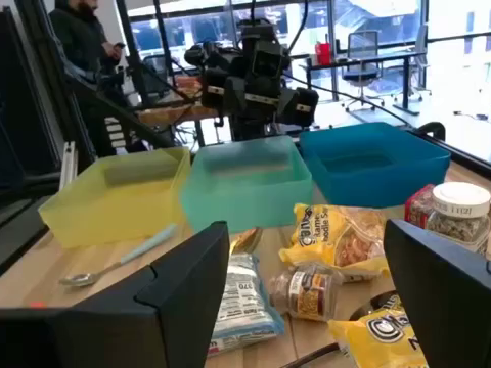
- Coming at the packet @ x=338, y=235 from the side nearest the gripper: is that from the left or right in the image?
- left
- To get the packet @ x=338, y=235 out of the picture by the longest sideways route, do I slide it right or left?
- left
